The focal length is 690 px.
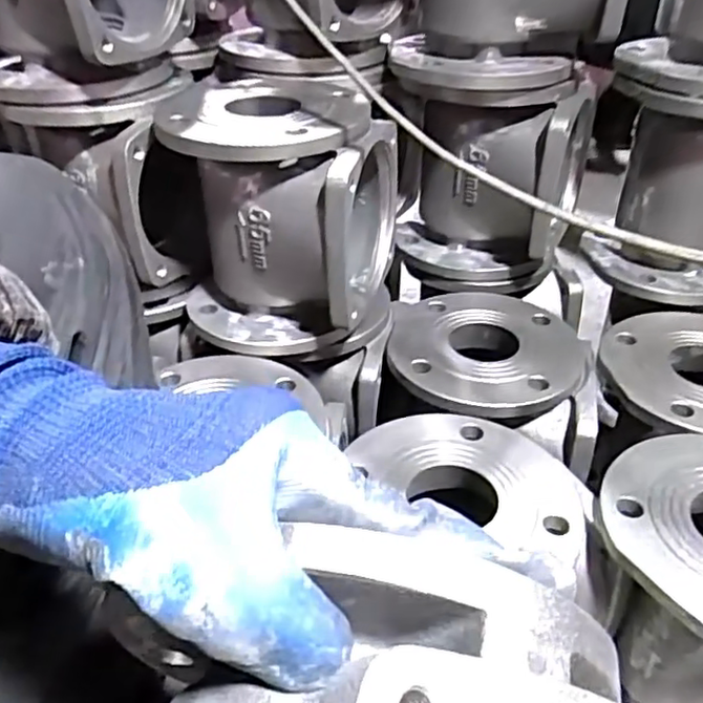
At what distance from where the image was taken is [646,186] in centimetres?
66.3

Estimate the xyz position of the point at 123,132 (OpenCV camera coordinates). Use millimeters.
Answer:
(-199, -191, 605)

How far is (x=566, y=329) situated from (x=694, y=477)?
8.08 inches

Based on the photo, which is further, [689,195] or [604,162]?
[604,162]

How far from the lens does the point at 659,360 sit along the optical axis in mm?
620

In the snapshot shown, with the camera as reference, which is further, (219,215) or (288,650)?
(219,215)

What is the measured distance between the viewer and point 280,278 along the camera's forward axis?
0.603m

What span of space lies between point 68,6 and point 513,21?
1.191ft

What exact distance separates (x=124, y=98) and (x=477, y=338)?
39.2 cm

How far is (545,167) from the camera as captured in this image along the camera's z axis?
2.157ft

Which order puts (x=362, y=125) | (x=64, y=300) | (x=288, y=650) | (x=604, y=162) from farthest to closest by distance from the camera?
(x=604, y=162)
(x=362, y=125)
(x=64, y=300)
(x=288, y=650)

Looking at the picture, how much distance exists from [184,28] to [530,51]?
31.8 centimetres

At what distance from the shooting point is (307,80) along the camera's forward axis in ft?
2.149

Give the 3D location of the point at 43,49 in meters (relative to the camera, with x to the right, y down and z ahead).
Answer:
(-0.261, -0.256, 0.588)

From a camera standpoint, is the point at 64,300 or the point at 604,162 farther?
the point at 604,162

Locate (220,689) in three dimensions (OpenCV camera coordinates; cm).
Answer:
(-3.9, 10.0, 20.5)

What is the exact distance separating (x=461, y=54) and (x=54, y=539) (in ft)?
1.910

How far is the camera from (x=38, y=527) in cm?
18.2

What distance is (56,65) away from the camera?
610 mm

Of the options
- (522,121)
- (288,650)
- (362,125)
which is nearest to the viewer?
(288,650)

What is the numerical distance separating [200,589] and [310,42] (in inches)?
23.82

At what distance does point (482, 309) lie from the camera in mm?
677

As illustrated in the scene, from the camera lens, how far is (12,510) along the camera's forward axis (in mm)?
188
